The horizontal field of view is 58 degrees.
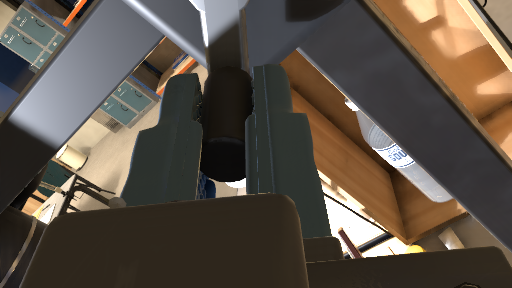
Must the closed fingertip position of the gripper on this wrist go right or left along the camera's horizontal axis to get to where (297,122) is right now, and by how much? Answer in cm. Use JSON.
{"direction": "right", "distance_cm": 1.9}

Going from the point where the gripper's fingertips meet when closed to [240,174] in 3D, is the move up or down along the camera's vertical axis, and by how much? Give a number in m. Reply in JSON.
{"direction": "down", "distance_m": 0.022}

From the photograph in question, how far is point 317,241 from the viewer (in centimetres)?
8.8

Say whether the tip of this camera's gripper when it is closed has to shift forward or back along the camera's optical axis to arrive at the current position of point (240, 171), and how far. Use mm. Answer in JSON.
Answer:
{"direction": "back", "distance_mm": 27}

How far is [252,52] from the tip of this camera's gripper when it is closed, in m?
0.029

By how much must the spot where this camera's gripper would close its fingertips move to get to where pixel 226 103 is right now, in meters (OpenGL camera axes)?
(0.000, -0.002, 0.023)

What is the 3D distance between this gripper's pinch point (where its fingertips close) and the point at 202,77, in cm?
492.3

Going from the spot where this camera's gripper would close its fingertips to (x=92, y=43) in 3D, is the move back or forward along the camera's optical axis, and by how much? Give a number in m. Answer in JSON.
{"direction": "forward", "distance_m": 0.046}

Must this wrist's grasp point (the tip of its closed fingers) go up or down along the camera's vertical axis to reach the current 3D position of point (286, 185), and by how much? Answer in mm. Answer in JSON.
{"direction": "down", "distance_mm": 22}

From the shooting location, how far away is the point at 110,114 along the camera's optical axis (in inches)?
231.07

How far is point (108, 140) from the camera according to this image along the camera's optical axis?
21.557ft

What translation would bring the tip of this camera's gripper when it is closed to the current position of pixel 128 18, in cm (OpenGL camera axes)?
(-4.6, 4.0, -4.0)

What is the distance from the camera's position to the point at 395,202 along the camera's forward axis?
0.952m

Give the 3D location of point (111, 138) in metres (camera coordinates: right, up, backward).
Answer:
(-2.018, 0.077, -6.505)

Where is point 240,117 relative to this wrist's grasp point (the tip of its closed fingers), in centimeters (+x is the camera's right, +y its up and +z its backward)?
(0.4, -0.6, 2.7)

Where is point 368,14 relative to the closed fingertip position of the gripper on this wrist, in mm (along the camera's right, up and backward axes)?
(57, 43, -44)

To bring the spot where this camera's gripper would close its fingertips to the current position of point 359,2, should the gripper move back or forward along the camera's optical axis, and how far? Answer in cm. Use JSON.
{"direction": "forward", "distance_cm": 4.1}

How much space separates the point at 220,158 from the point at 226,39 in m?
0.042
